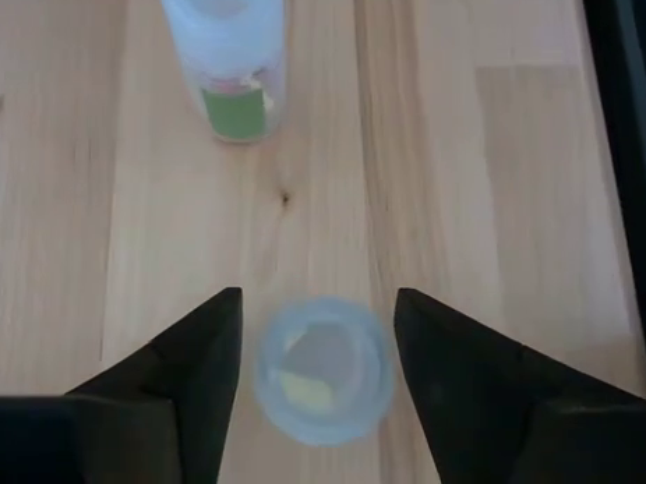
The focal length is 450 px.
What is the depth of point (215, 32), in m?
0.120
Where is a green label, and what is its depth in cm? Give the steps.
Pixel: (235, 109)
Edge pixels: (209, 115), (264, 113)
Span in pixels = √((264 − 209)² + (115 − 113)²) = 55 px
Real span ≈ 1.9 cm
Distance = focal length × real span ÷ span in pixels = 450 × 1.9 ÷ 55 = 15.5 cm
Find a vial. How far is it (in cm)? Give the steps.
Pixel: (225, 14)
Edge pixels: (180, 62), (285, 60)
Span in pixels = √((285 − 180)² + (62 − 60)²) = 105 px
Real span ≈ 3.1 cm
Distance = focal length × real span ÷ span in pixels = 450 × 3.1 ÷ 105 = 13.3 cm
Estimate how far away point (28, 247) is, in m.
0.167
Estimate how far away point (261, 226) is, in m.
0.167
